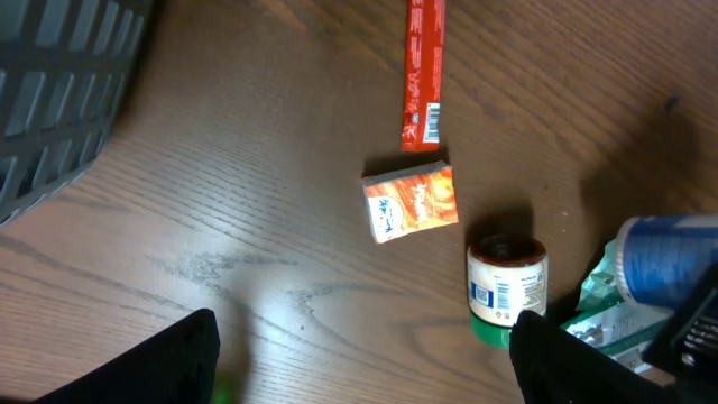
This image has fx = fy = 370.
How wide is the orange packet from the gripper's point of view? No need to be exact. Answer in a sentence.
Answer: To fit around the orange packet, the fingers should spread 7 cm.
Ignore everything else; how wide is the small jar? No need to be exact. Answer in a sentence.
Answer: The physical width of the small jar comes out to 6 cm.
camera to the orange packet distance pls
No need to be exact. Answer in a sentence.
Answer: From the lens, the orange packet is about 29 cm away.
